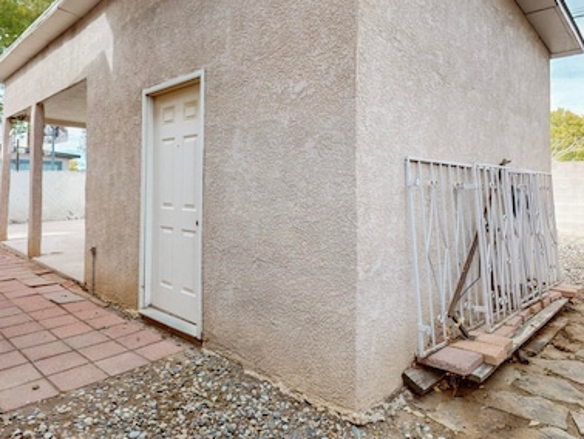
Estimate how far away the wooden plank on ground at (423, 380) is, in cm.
254.1
